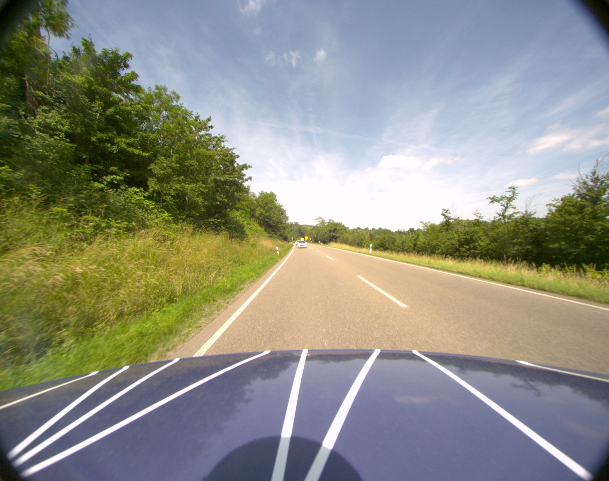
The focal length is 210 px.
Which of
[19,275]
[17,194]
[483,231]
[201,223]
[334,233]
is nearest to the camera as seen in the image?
[19,275]

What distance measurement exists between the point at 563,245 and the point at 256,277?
22.3 metres

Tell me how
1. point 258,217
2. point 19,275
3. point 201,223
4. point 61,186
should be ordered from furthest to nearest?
1. point 258,217
2. point 201,223
3. point 61,186
4. point 19,275

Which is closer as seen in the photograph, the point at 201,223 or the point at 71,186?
the point at 71,186

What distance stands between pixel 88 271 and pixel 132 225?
344 centimetres

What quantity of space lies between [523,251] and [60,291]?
26.1m

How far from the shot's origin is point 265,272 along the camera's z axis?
11939 millimetres

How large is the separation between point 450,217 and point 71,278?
3647 centimetres

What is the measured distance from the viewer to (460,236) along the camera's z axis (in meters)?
25.0

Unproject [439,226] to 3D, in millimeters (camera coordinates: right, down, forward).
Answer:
(18856, -2250, 30024)

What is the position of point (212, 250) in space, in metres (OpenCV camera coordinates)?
(-4.68, 0.38, 10.78)

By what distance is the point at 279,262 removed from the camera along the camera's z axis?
656 inches

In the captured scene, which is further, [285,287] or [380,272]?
[380,272]

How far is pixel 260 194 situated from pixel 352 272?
40827 millimetres

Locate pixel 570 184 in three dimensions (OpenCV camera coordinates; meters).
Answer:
(19.08, -4.20, 15.38)

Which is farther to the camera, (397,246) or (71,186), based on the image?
(397,246)

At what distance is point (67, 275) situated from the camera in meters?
4.10

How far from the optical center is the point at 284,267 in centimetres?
1347

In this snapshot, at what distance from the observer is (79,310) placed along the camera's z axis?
149 inches

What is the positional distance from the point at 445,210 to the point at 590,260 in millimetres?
17084

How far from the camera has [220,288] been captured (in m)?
7.83

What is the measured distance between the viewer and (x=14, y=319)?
123 inches

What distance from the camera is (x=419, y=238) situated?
3422 cm
